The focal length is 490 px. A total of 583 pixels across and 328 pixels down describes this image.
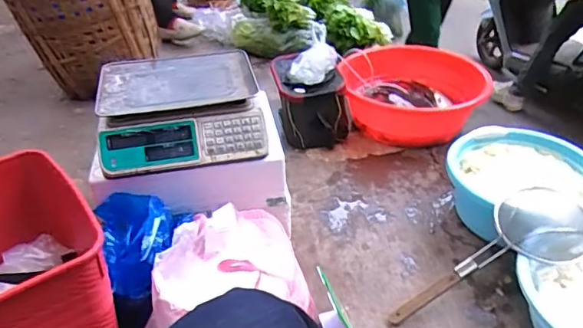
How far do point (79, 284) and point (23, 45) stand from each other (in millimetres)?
2142

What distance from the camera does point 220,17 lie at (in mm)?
2081

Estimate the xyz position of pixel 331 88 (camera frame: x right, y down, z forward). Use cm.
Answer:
(11.4, -21.8, 141.2)

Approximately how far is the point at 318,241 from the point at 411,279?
23.2cm

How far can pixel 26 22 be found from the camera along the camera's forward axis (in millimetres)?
1687

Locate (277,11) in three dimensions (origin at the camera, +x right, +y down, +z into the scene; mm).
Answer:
(-55, -595, 1901)

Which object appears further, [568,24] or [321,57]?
[568,24]

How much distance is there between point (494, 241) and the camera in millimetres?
973

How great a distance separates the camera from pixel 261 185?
3.368ft

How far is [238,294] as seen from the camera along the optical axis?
462mm

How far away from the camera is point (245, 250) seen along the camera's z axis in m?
0.83

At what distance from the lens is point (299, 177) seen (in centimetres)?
137.2

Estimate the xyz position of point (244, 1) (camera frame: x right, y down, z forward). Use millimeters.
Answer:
(-192, -663, 1989)

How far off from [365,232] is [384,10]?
1.84 meters

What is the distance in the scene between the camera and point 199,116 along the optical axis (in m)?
0.98

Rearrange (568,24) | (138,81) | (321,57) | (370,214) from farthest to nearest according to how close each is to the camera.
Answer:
(568,24), (321,57), (370,214), (138,81)

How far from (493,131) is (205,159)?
0.74 meters

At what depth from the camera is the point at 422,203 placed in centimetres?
128.0

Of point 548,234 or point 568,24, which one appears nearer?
point 548,234

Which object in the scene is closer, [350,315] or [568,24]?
[350,315]

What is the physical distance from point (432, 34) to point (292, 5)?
42.13 inches

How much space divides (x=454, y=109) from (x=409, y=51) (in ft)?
1.15

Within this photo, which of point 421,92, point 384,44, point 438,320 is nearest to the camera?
point 438,320
